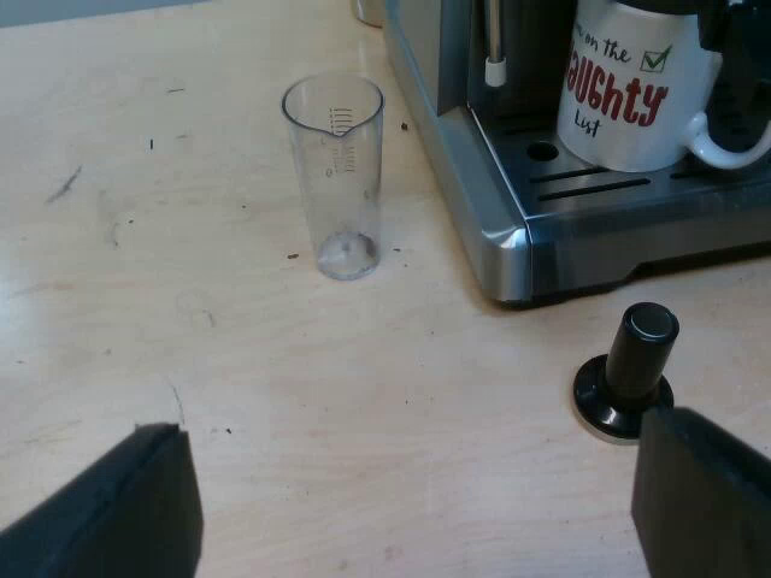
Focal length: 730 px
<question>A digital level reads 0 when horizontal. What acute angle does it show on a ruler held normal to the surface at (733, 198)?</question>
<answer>~64 deg</answer>
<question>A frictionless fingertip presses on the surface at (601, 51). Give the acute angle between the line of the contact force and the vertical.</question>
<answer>~89 deg</answer>
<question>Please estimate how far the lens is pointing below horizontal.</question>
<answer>~48 deg</answer>
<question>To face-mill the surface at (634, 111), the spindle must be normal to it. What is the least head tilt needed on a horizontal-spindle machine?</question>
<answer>~1 deg</answer>
